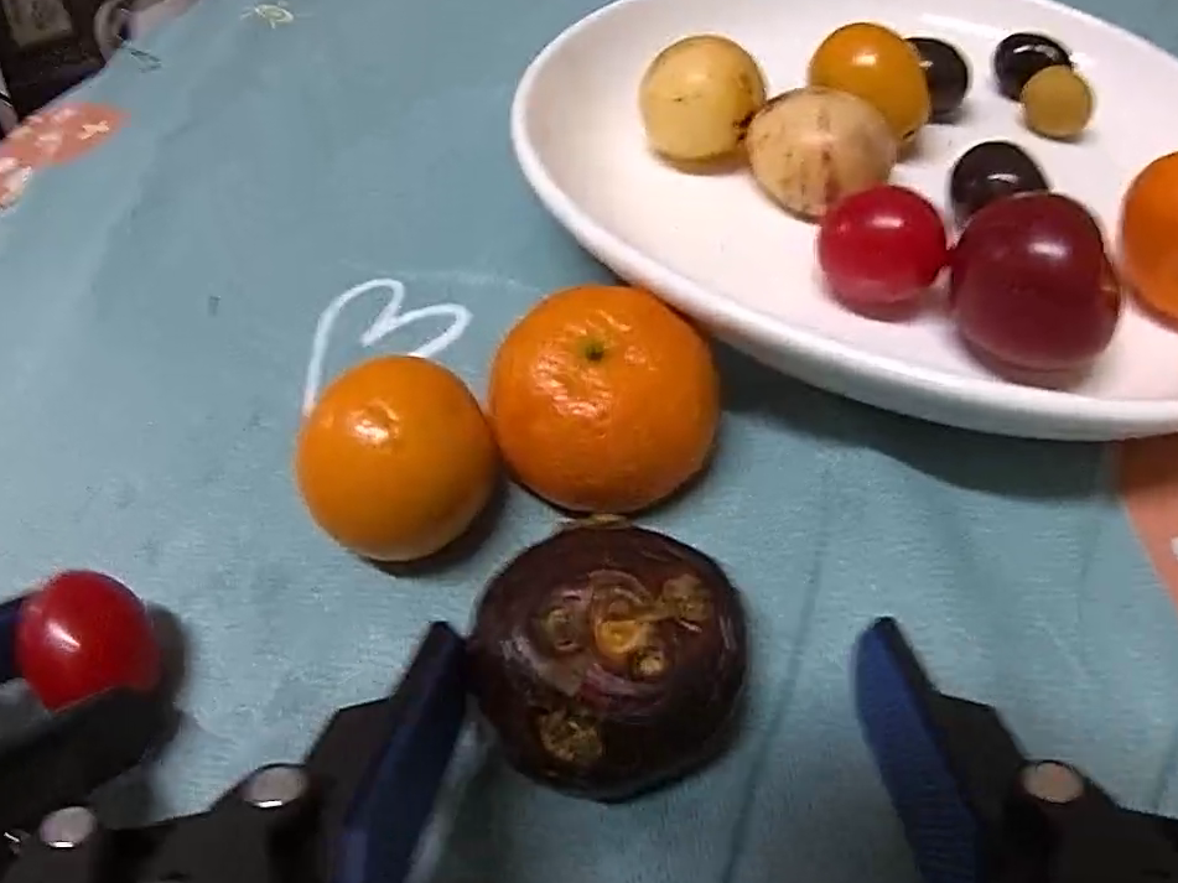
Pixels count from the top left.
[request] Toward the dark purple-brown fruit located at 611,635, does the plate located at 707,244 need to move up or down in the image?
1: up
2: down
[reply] 2
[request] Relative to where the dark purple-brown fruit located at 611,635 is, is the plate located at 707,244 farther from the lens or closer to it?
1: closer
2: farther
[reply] 2
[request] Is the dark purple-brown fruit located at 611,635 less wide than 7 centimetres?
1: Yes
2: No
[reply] 1
